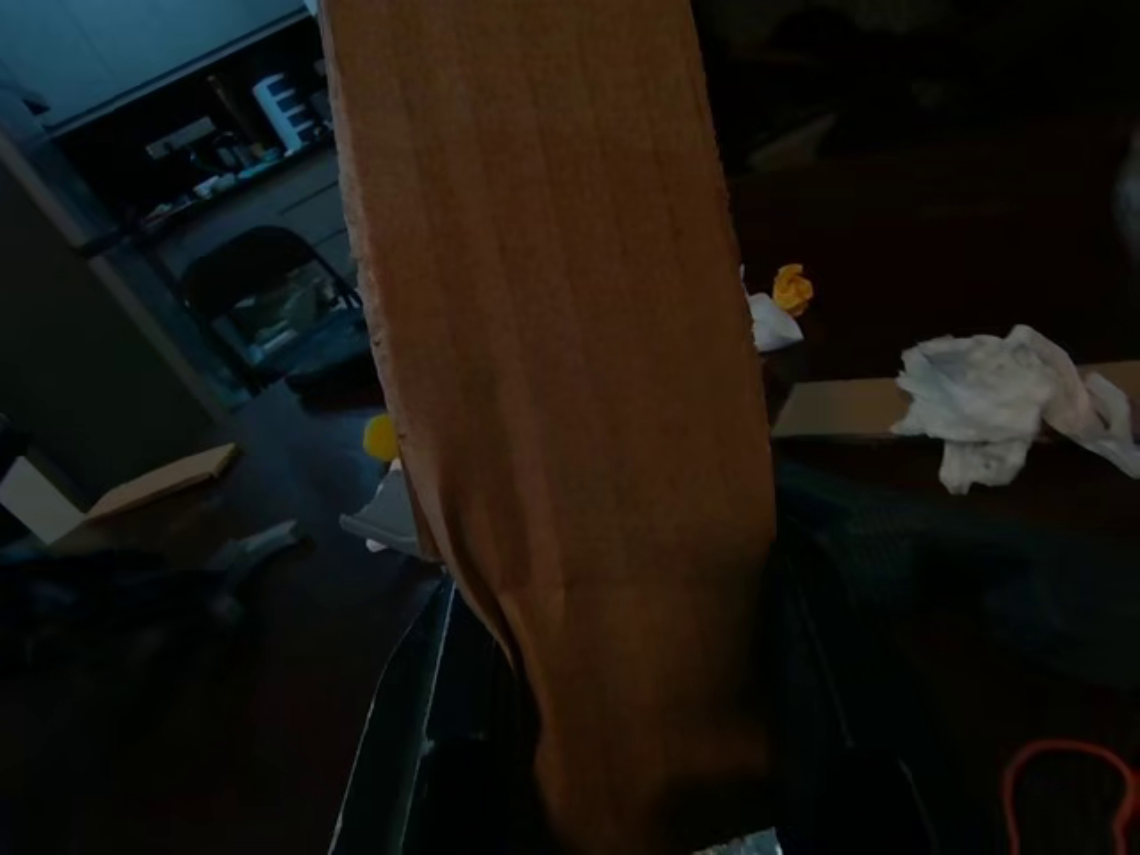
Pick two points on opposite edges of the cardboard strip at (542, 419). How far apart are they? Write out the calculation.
True span ≈ 3.9 cm
Opposite edges: (402, 446), (759, 378)
Span in pixels = sqrt((759 - 402)^2 + (446 - 378)^2) = 363 px
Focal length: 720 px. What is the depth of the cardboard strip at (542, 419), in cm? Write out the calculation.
Depth = focal length * true span / span in pixels = 720 * 3.9 / 363 = 7.7 cm
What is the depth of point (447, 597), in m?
0.076
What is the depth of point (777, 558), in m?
0.080
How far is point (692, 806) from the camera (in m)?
0.079
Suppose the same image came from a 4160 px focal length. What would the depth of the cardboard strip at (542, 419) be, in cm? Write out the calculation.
Depth = focal length * true span / span in pixels = 4160 * 3.9 / 363 = 44.7 cm
